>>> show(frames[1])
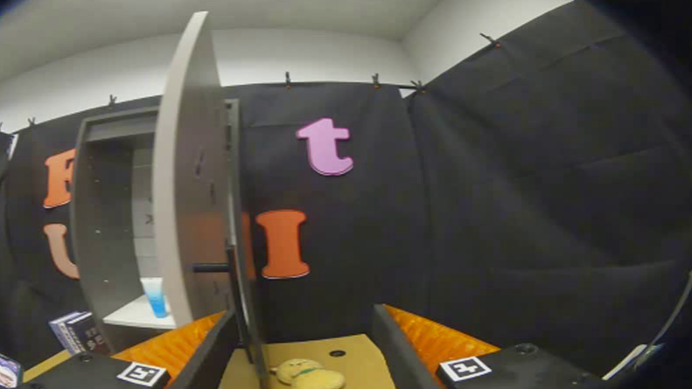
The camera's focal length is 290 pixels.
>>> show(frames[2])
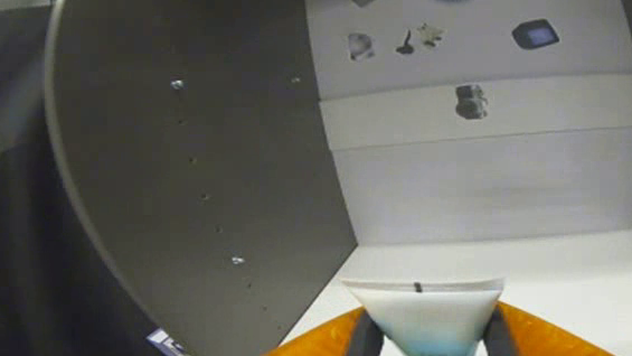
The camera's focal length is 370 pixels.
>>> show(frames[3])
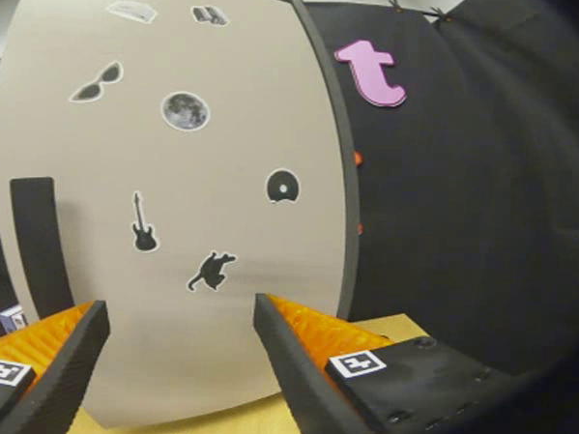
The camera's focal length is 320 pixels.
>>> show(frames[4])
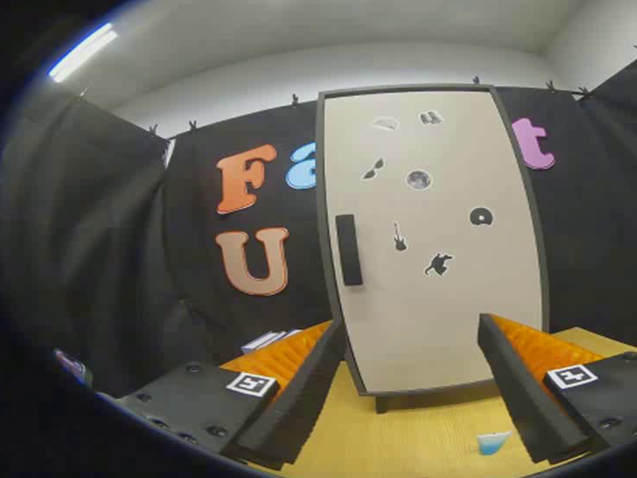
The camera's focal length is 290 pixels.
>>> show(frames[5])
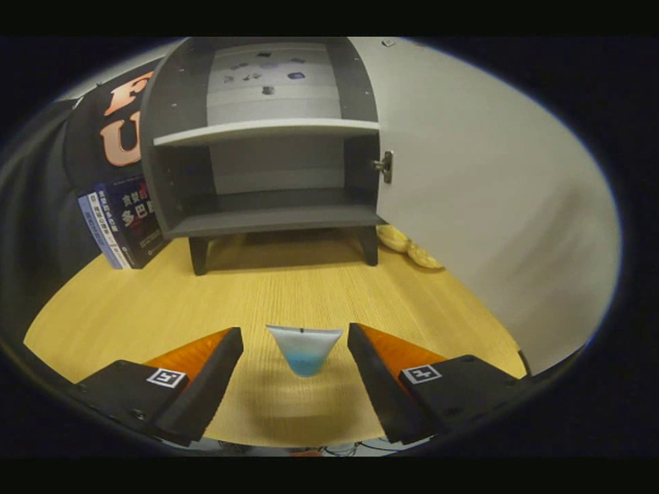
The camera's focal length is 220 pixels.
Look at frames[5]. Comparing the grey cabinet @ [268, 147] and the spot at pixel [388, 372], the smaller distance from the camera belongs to the spot at pixel [388, 372].
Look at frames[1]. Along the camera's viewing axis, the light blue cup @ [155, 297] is 0.509 m out.
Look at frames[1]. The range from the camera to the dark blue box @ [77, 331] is 0.450 m.
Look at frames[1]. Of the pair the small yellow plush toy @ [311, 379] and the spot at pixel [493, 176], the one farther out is the spot at pixel [493, 176].
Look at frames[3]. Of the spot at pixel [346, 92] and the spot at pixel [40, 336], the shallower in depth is the spot at pixel [40, 336].
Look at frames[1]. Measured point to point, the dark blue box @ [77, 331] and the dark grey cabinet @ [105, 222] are 0.417 m apart.
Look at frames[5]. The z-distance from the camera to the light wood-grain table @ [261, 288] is 0.285 m.
